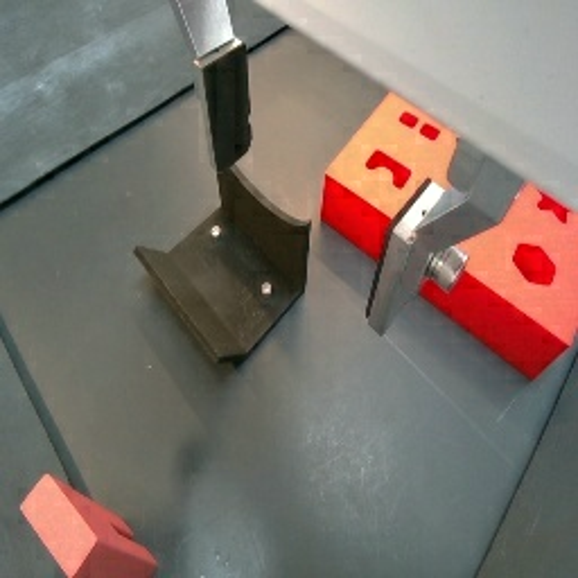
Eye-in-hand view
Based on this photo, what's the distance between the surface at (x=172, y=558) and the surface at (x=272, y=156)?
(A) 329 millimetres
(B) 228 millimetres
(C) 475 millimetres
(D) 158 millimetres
A
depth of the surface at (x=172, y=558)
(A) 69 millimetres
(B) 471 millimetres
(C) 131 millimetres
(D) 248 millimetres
D
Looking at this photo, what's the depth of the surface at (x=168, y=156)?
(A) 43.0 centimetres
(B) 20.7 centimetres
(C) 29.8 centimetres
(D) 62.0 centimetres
A
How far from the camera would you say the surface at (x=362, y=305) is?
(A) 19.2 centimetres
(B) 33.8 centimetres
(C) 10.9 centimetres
B
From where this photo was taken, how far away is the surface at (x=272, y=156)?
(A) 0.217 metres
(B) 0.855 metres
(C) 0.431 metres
C
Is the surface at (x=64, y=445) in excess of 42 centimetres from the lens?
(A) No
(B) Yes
A
